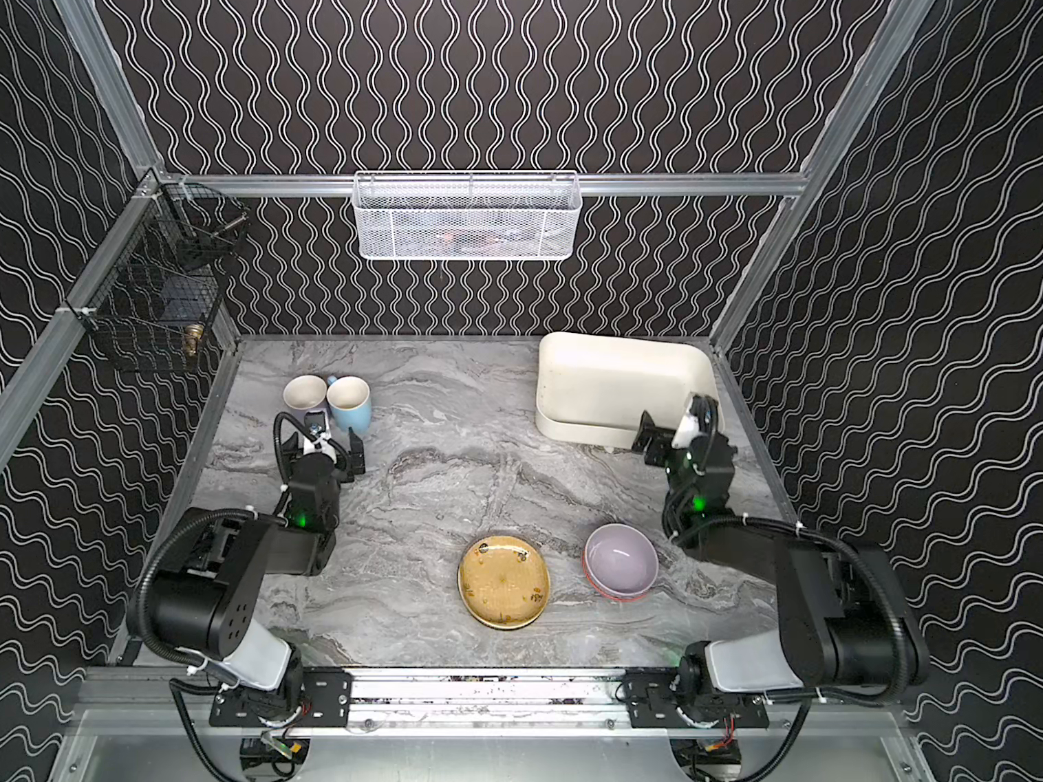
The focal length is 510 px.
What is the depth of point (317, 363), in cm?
117.5
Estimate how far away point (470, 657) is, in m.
0.800
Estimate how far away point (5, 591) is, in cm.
63.9
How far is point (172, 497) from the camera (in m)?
1.022
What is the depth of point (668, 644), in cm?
81.3
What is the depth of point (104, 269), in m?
0.772
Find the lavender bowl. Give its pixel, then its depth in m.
(620, 560), 0.857 m
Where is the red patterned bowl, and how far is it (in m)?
(598, 587), 0.803 m
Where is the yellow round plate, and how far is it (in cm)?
(504, 582), 84.7 cm
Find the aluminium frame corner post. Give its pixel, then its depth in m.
(127, 113), 0.836 m
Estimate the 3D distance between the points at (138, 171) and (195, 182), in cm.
9.2
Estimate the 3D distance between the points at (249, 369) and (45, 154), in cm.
55.6
